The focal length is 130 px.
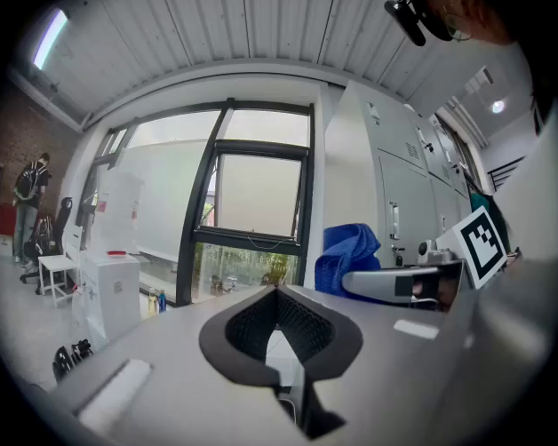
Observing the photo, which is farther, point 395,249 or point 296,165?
point 296,165

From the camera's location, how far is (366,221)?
1.133 ft

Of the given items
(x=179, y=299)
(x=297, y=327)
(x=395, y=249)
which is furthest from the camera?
(x=179, y=299)

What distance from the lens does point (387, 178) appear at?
0.322m

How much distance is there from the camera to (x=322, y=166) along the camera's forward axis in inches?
32.54

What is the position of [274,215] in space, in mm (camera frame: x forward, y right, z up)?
(1118, -41, 63)

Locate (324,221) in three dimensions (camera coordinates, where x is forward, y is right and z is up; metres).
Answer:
(0.699, 0.245, 0.007)

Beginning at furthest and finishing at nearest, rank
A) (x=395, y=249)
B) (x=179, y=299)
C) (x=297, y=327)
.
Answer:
(x=179, y=299) → (x=395, y=249) → (x=297, y=327)

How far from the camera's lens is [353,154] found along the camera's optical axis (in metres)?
0.434

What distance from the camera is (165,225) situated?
101.6cm

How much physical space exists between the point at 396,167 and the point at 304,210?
720 millimetres

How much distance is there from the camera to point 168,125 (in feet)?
3.876

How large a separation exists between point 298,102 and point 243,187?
112.5cm

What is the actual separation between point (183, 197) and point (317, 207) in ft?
3.738

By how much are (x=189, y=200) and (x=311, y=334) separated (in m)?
1.193

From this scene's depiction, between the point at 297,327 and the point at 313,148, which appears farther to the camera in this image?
the point at 313,148

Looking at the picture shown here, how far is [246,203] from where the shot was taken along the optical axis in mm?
1123

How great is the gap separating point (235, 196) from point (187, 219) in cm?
43.5

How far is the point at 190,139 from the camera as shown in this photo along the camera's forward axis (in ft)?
3.762

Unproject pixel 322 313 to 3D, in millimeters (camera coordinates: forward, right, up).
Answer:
(63, 23, -49)

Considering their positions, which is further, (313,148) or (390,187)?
(313,148)

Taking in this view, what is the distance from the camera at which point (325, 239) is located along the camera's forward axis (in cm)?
17.3

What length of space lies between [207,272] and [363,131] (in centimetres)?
143.8
